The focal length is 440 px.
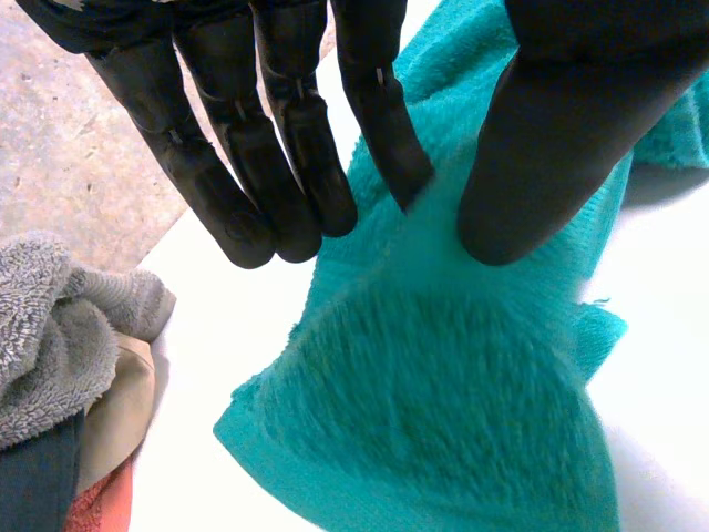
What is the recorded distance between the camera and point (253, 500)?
204 mm

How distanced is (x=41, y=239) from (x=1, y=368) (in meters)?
0.081

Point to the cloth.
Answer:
(443, 411)

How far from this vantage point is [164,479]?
0.243 m

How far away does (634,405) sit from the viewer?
5.47 inches

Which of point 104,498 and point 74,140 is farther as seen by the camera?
point 74,140

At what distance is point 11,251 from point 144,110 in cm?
17.3

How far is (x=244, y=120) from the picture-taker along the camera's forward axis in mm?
121

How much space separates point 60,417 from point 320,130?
193 mm

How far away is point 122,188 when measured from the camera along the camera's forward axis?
0.544 m

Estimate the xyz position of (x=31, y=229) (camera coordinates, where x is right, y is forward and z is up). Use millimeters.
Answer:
(-372, 495, 46)

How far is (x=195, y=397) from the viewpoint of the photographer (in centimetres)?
27.6

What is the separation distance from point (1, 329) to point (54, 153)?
1.284 feet

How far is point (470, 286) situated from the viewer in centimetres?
10.6

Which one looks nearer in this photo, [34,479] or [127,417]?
[34,479]

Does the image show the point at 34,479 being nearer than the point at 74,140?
Yes

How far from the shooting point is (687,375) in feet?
0.447

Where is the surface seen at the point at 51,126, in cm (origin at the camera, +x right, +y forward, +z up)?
(-34.4, 48.7, 16.2)
